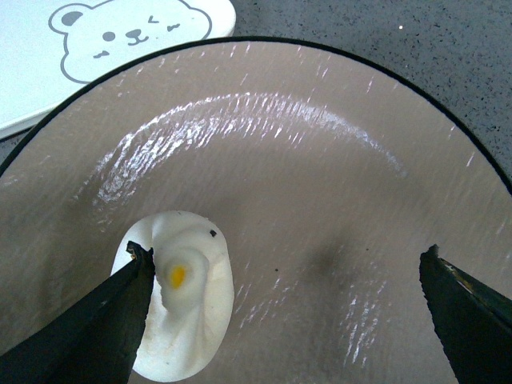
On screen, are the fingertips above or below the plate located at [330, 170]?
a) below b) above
a

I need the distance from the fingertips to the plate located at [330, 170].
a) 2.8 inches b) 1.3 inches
a

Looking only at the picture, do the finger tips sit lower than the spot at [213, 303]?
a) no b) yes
a

